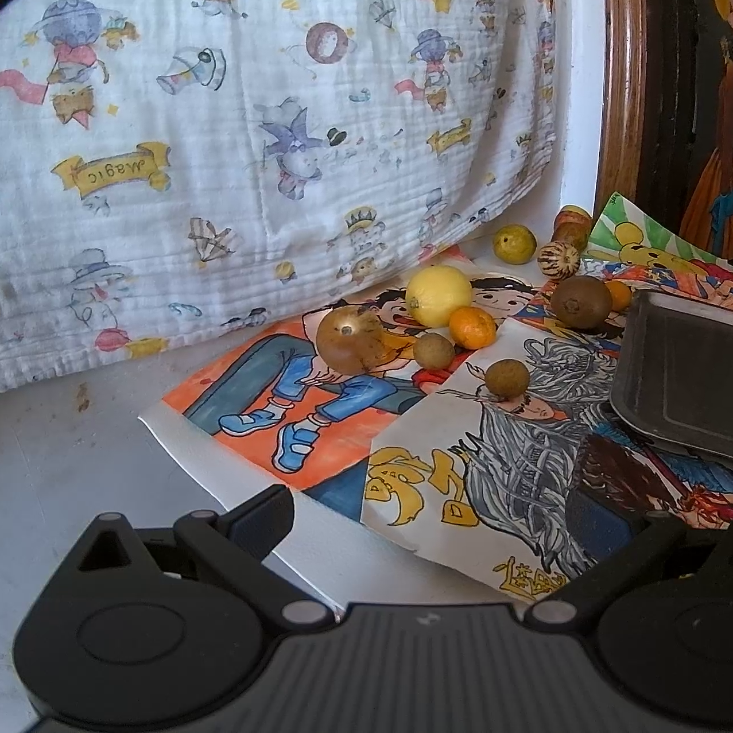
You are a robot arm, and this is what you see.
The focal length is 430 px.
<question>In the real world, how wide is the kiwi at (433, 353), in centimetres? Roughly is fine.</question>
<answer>3</answer>
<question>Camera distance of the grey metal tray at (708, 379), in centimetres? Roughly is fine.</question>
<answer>32</answer>
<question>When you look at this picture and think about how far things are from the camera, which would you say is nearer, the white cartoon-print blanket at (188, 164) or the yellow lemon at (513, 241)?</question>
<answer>white cartoon-print blanket</answer>
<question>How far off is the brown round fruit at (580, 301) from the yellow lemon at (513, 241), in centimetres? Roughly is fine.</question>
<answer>19</answer>
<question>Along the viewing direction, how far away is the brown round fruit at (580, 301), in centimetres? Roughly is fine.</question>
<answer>36</answer>
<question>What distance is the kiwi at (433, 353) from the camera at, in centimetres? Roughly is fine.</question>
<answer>31</answer>
